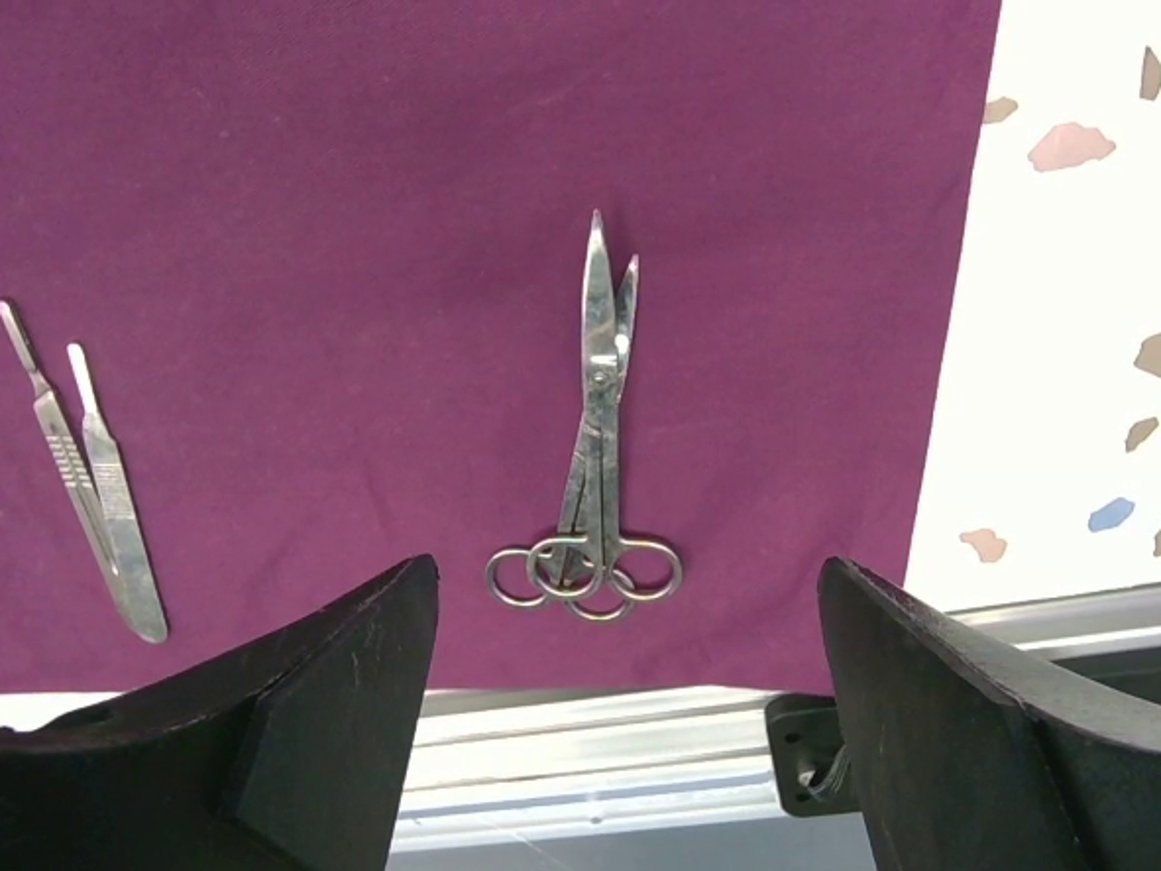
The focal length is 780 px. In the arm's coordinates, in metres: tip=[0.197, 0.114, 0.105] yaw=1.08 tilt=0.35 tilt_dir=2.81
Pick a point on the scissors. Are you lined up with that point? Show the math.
Scissors: at (572, 561)
Going straight down, the gripper lands at: (648, 379)
Error right in the image ≈ -0.025 m
Error up in the image ≈ -0.070 m
Image right, in the arm's axes = (cos(yaw), sin(yaw)) = (cos(1.08), sin(1.08)) = (0.471, 0.882)
Image up, in the arm's axes = (-sin(yaw), cos(yaw)) = (-0.882, 0.471)
Move = error right × image right + error up × image up = -0.025 × (0.471, 0.882) + (-0.070) × (-0.882, 0.471) = (0.050, -0.055) m
Goal = tip + move = (0.197, 0.114) + (0.050, -0.055) = (0.247, 0.059) m
Length of the move = √(0.050² + (-0.055)²) = 0.074 m
Lined up (within 0.02 m)? 0.074 ≥ 0.02, so no
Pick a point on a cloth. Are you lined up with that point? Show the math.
Cloth: at (301, 217)
Going straight down, the gripper lands at: (648, 379)
Error right in the image ≈ -0.094 m
Error up in the image ≈ 0.047 m
Image right, in the arm's axes = (cos(yaw), sin(yaw)) = (cos(1.08), sin(1.08)) = (0.471, 0.882)
Image up, in the arm's axes = (-sin(yaw), cos(yaw)) = (-0.882, 0.471)
Move = error right × image right + error up × image up = -0.094 × (0.471, 0.882) + 0.047 × (-0.882, 0.471) = (-0.086, -0.061) m
Goal = tip + move = (0.197, 0.114) + (-0.086, -0.061) = (0.111, 0.053) m
Length of the move = √((-0.086)² + (-0.061)²) = 0.105 m
Lined up (within 0.02 m)? 0.105 ≥ 0.02, so no
